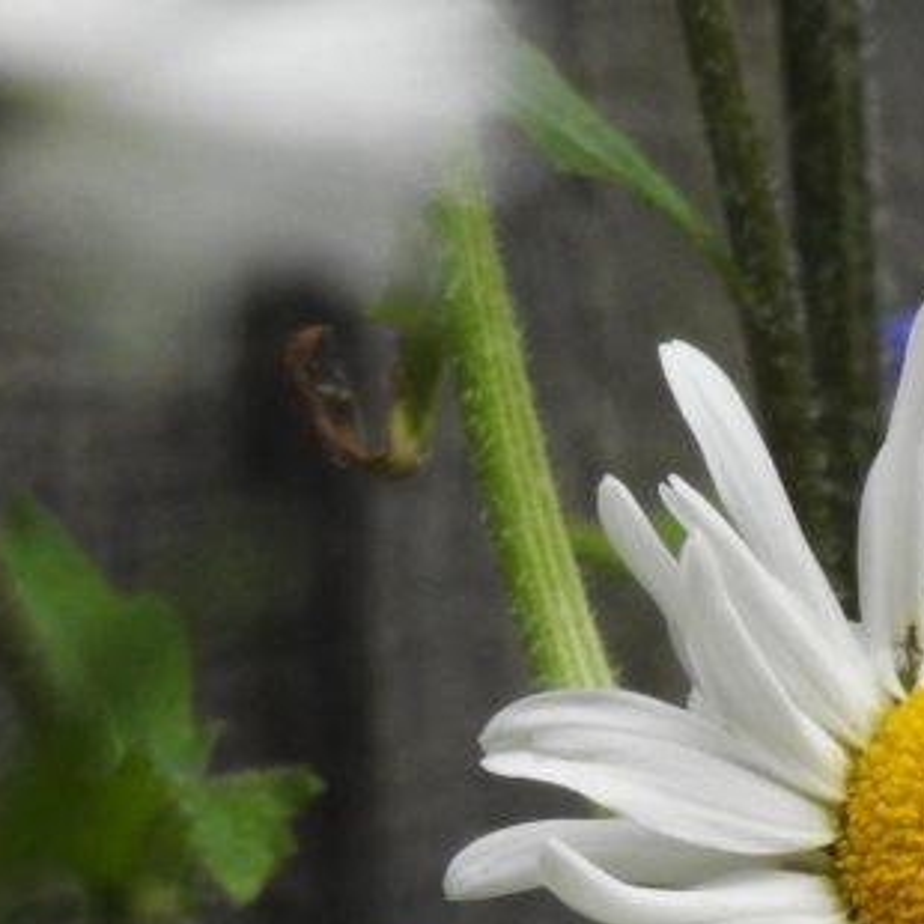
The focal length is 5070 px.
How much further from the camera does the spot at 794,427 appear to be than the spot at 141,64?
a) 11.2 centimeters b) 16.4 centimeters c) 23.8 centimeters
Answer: a
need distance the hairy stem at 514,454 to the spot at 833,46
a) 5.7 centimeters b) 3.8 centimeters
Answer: b
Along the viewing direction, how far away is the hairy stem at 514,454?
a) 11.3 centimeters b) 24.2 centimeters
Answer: b
